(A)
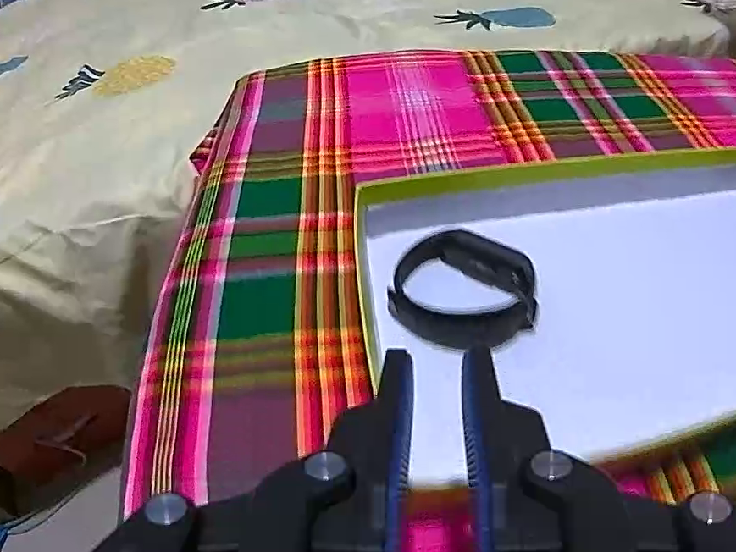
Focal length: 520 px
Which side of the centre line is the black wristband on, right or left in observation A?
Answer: right
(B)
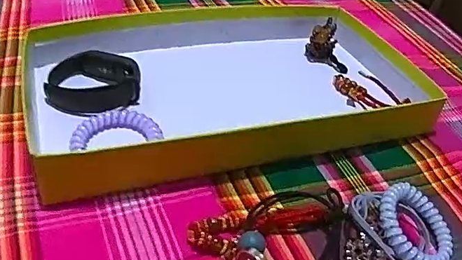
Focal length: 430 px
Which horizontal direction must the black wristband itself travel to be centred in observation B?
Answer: right
